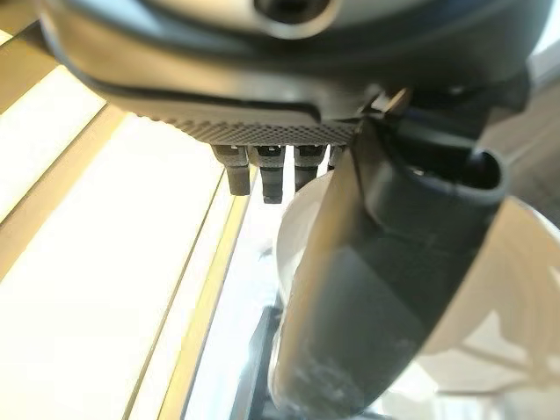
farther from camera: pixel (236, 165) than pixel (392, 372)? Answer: Yes.
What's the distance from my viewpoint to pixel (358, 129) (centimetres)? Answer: Depth: 6.3cm.
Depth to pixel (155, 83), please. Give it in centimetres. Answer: That's 5.5cm.
